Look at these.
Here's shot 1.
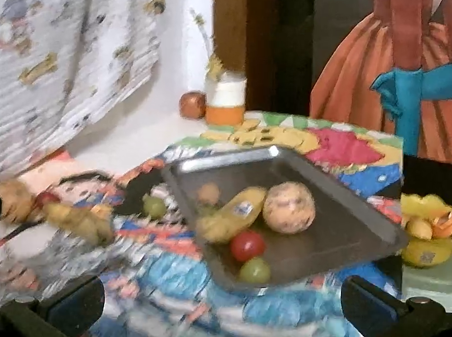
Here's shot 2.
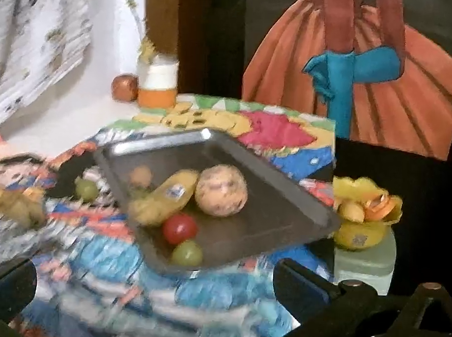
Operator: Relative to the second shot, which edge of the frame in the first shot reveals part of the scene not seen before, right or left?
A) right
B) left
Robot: B) left
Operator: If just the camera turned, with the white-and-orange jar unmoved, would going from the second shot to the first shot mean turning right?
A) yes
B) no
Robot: B) no
